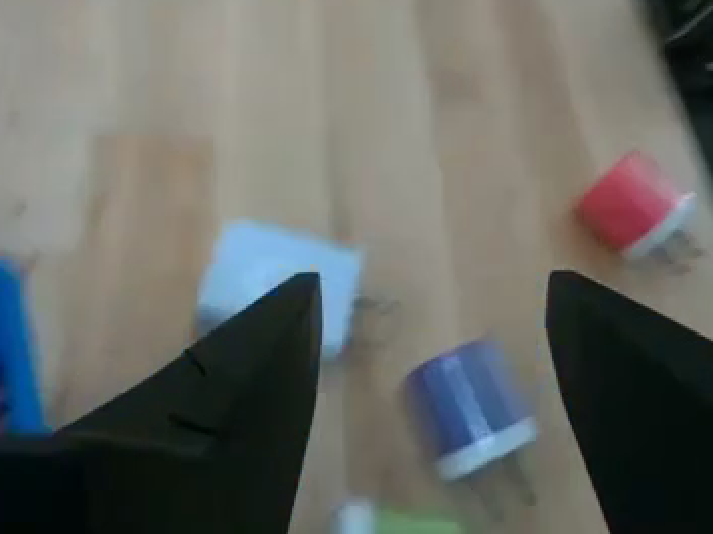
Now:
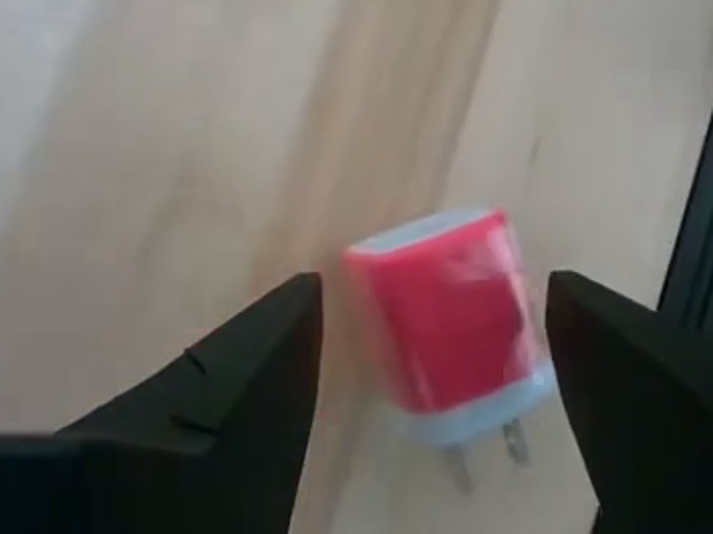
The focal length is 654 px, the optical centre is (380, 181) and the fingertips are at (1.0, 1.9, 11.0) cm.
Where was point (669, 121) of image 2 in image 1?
[666, 123]
